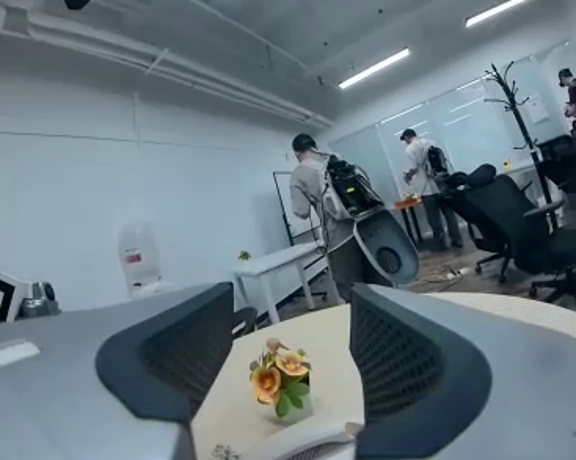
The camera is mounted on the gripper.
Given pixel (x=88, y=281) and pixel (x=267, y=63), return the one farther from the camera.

pixel (x=267, y=63)

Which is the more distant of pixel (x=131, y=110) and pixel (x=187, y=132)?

pixel (x=187, y=132)

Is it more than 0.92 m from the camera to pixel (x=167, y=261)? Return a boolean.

true

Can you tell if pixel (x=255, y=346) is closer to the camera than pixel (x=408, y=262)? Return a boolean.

true

